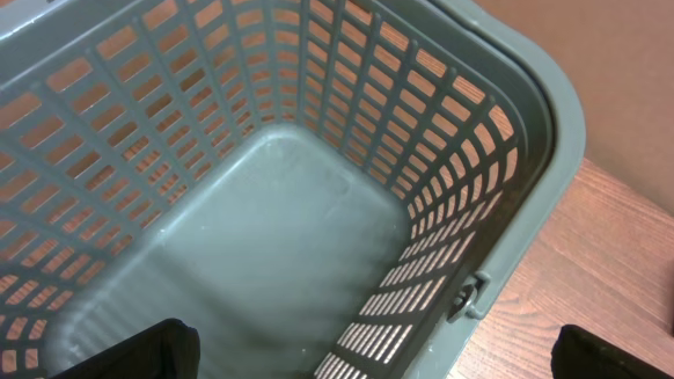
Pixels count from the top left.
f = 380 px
<question>Tell me whether the grey plastic lattice basket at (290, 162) is left or right of the end effector.</question>
<answer>left</answer>
<question>Moving forward 0.9 meters along where it's aimed, does the hand stay short of the grey plastic lattice basket? Answer yes or no.</question>
<answer>no</answer>
